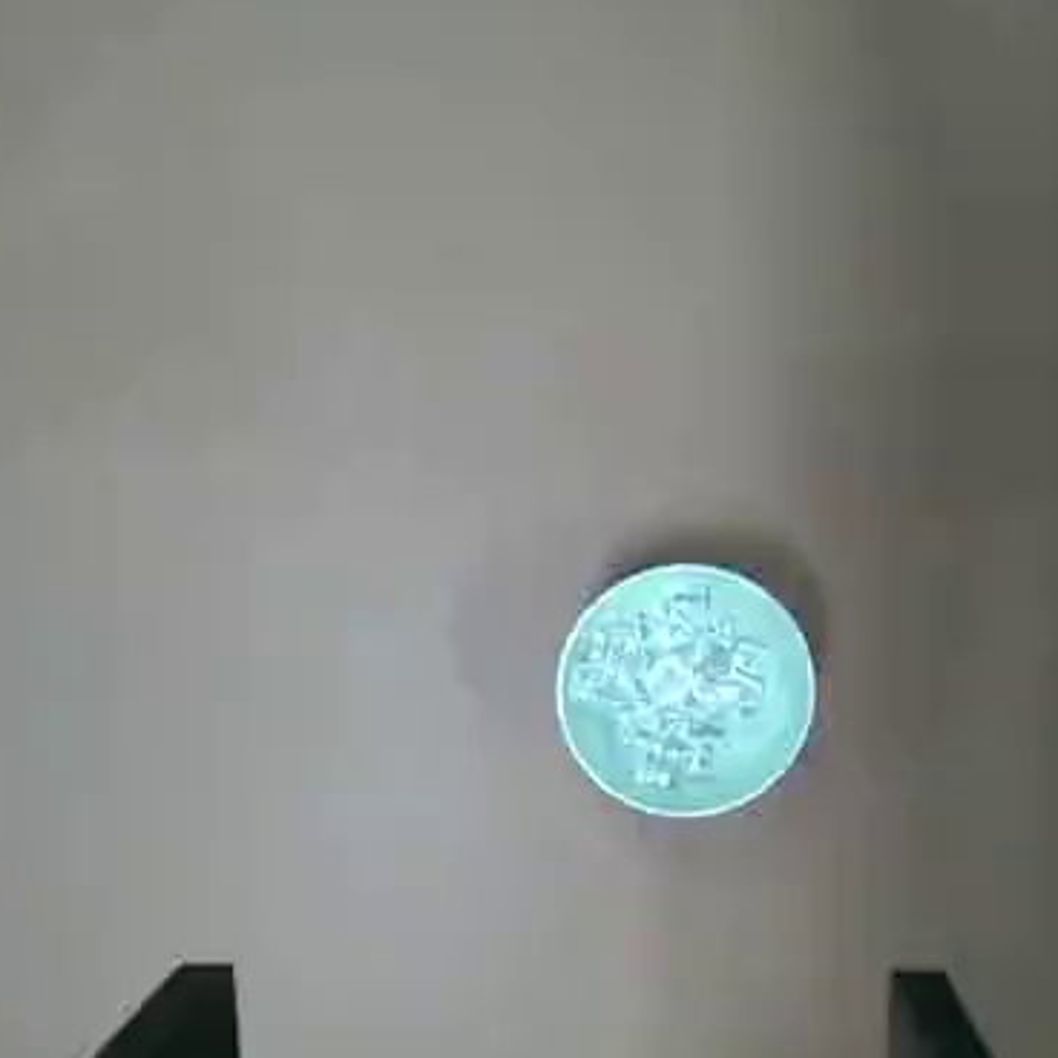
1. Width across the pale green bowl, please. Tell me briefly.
The true width of the pale green bowl is 5.4 in.
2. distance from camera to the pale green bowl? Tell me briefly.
The pale green bowl is at a depth of 24.1 in.
